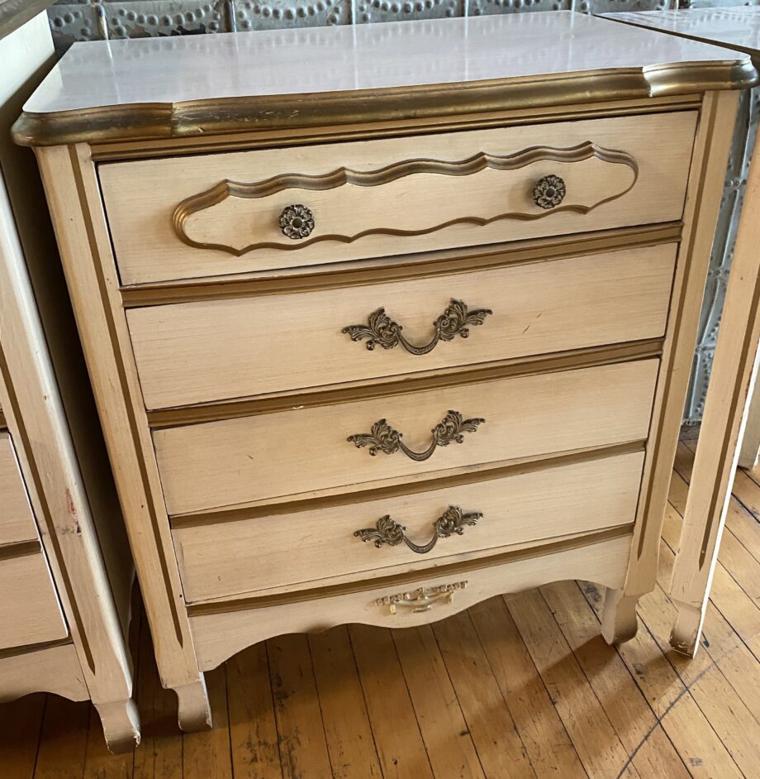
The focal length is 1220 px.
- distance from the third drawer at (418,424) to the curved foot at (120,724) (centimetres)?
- ~58.6 centimetres.
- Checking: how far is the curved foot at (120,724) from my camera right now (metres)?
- ~1.631 metres.
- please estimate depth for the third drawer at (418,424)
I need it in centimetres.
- ~148.1 centimetres.
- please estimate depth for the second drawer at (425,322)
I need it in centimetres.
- ~141.1 centimetres.
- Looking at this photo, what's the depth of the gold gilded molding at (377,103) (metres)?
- ~1.271 metres.
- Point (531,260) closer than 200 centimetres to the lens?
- Yes.
